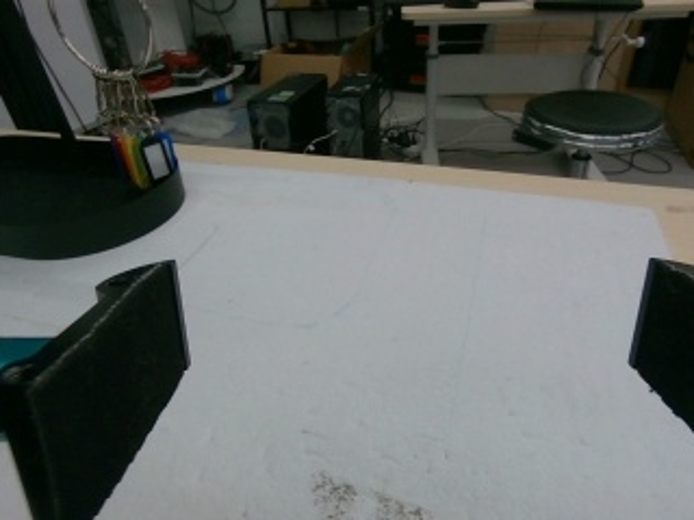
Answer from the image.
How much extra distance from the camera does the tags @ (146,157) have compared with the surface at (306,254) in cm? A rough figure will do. about 6 cm
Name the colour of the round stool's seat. Black or very dark
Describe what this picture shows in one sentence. Two dark gripper jaws are held open over a table with a white covering, with a bunch of keys with colourful tags hanging at the left and a cluttered room with a round stool in the background.
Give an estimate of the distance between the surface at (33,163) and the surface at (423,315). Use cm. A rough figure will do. about 46 cm
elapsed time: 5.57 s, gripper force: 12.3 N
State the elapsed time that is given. The elapsed time is 5.57 s.
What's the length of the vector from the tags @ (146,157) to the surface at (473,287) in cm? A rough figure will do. about 29 cm
